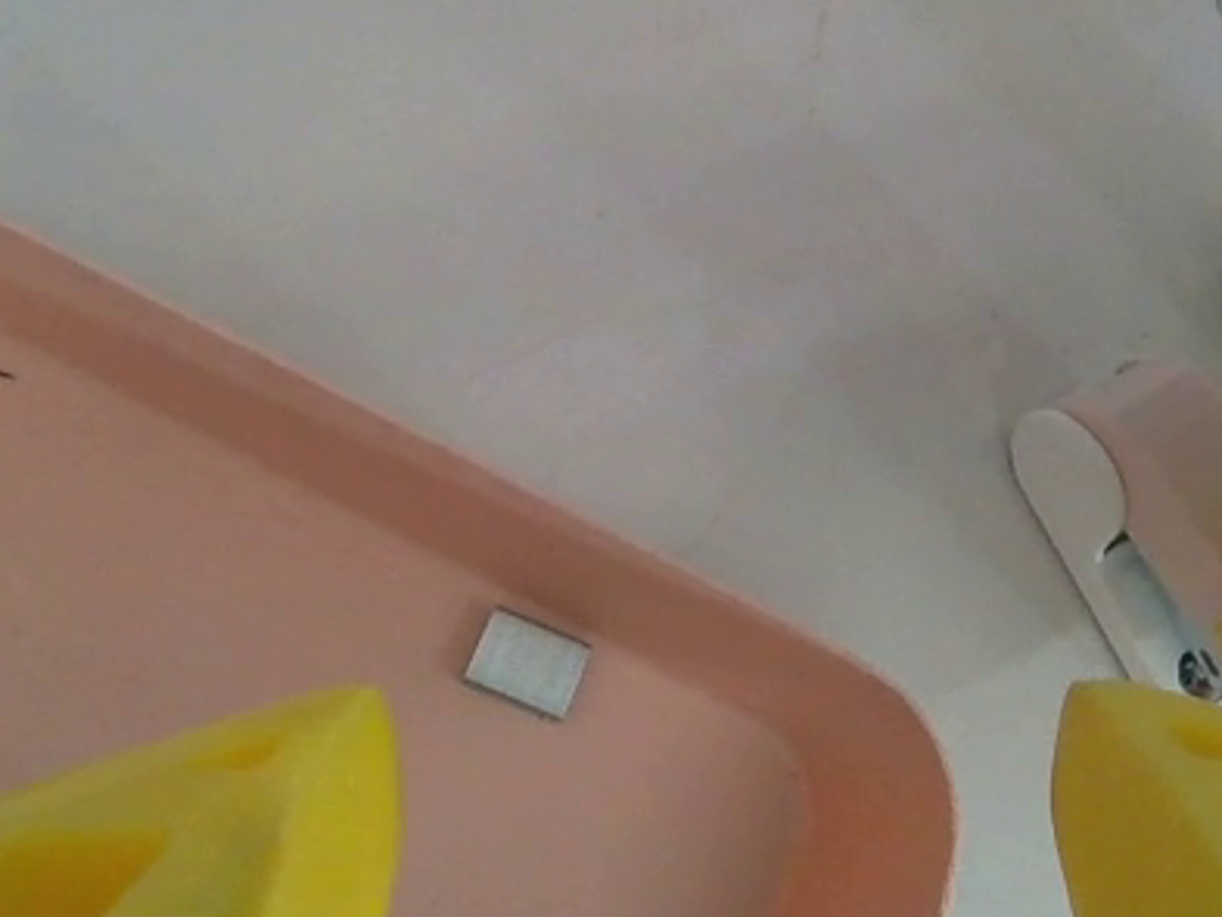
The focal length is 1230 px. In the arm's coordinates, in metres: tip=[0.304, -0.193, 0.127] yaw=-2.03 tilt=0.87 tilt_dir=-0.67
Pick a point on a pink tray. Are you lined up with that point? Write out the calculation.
Pink tray: at (769, 713)
Spot straight below the gripper: (559, 774)
Offset right in the image ≈ 0.032 m
Offset up in the image ≈ 0.009 m
Image right, in the arm's axes = (cos(yaw), sin(yaw)) = (cos(-2.03), sin(-2.03)) = (-0.443, -0.896)
Image up, in the arm's axes = (-sin(yaw), cos(yaw)) = (0.896, -0.443)
Move = offset right × image right + offset up × image up = 0.032 × (-0.443, -0.896) + 0.009 × (0.896, -0.443) = (-0.006, -0.033) m
New position = tip + move = (0.304, -0.193) + (-0.006, -0.033) = (0.298, -0.226) m
Length of the move = √((-0.006)² + (-0.033)²) = 0.034 m
Lined up (within 0.02 m)? 0.034 ≥ 0.02, so no
